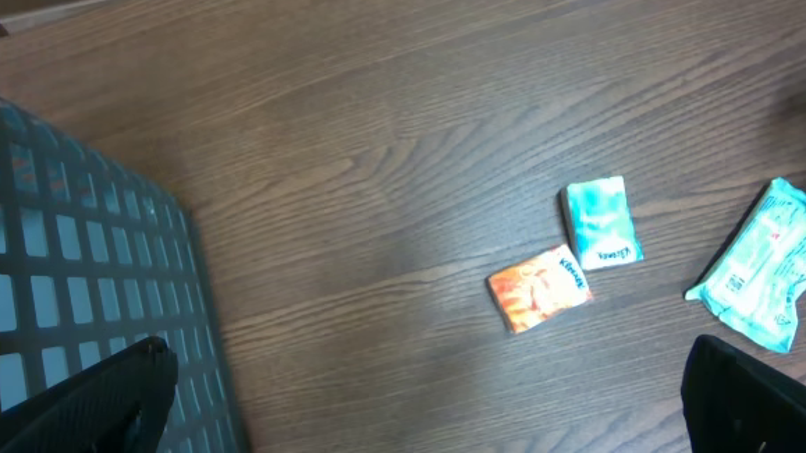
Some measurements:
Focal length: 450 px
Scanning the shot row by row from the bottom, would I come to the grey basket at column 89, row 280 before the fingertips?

no

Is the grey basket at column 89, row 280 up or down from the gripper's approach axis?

down

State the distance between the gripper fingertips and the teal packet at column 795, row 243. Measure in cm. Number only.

41.8

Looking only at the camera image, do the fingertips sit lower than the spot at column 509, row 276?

yes

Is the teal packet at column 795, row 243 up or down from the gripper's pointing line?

down

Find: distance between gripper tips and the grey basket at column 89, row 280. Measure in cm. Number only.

24.4

